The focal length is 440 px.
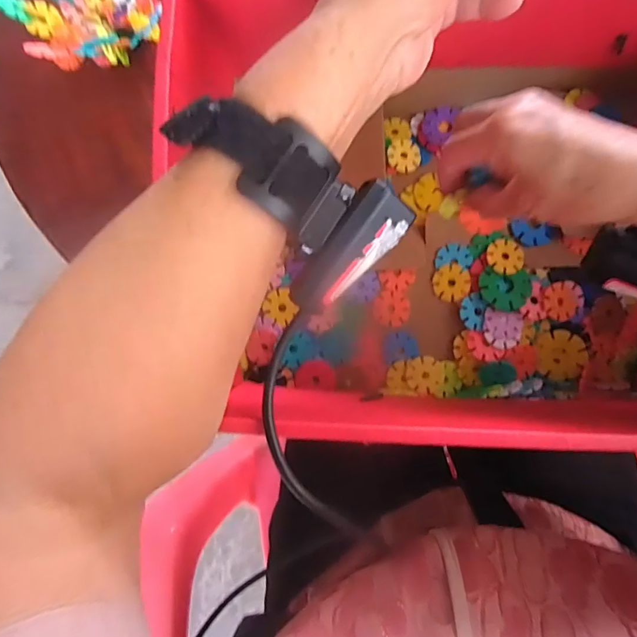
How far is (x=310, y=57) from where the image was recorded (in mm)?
159

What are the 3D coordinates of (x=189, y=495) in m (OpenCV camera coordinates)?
(-0.103, 0.143, 0.411)

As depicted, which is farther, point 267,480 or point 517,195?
point 267,480

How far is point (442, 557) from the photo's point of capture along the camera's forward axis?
0.852 ft

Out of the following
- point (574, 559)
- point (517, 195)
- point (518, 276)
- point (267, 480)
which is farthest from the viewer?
point (267, 480)

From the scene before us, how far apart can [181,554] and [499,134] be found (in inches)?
14.16

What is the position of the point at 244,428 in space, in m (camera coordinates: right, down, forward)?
(-0.032, 0.048, 0.221)

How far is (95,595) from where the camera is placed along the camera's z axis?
6.56 inches

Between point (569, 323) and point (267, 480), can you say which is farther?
point (267, 480)

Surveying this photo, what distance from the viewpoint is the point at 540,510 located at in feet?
1.263

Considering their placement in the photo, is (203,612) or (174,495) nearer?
(174,495)

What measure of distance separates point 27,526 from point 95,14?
47.7 centimetres

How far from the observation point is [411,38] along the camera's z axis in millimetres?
171

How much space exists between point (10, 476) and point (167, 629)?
245 mm

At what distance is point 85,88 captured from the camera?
1.553 feet

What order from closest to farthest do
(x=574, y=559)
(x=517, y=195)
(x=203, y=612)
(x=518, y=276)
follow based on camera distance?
(x=517, y=195)
(x=574, y=559)
(x=518, y=276)
(x=203, y=612)

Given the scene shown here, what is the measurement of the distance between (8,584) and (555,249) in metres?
0.386

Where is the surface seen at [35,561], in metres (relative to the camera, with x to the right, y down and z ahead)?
(-0.083, 0.071, 0.156)

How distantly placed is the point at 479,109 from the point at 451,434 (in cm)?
18.1

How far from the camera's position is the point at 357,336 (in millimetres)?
384

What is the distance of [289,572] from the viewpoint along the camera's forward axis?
0.460 m

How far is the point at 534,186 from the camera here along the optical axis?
8.44 inches

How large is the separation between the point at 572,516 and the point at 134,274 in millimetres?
409
